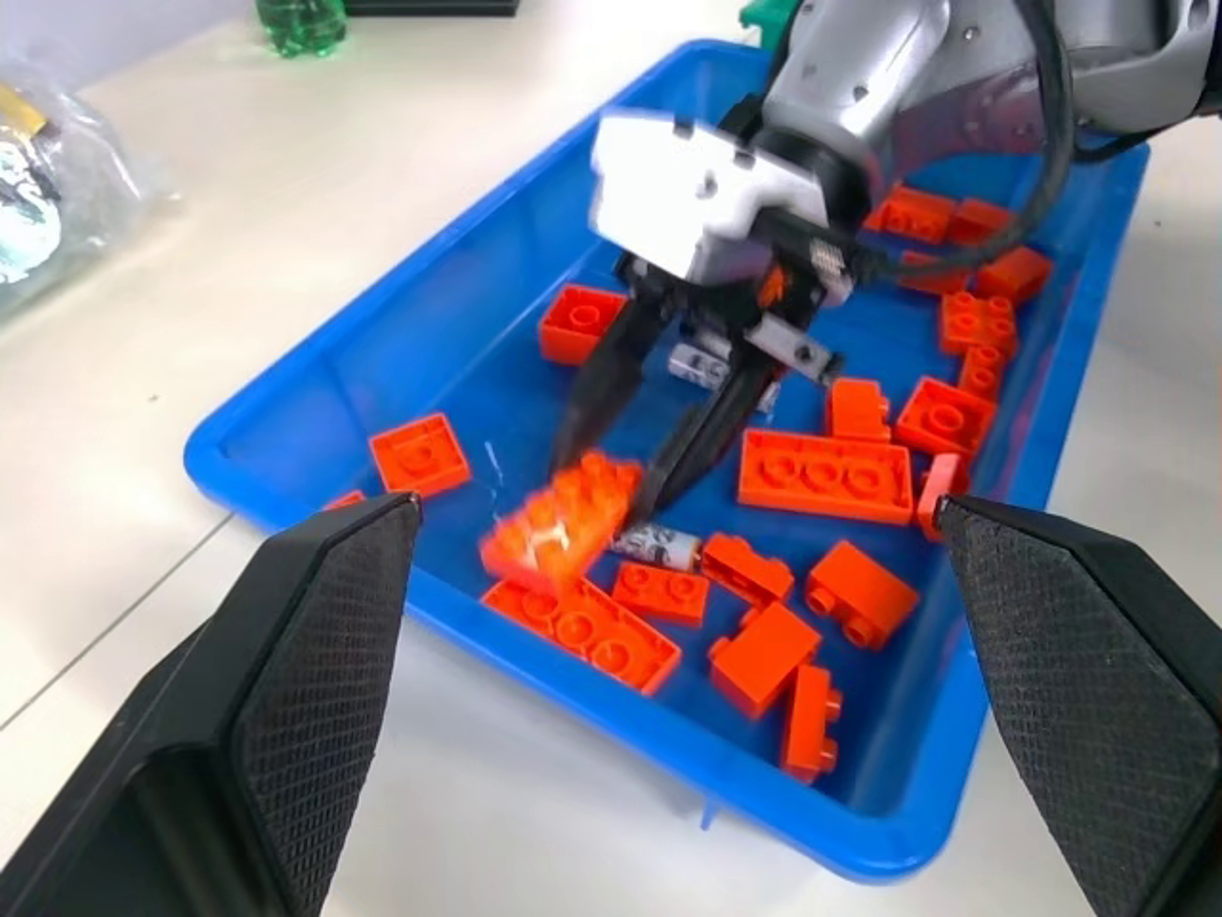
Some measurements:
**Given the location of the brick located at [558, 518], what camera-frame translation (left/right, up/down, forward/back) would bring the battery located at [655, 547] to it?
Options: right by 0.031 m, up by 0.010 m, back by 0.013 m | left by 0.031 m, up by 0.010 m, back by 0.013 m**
left by 0.031 m, up by 0.010 m, back by 0.013 m

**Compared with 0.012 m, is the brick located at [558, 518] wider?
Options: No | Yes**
Yes

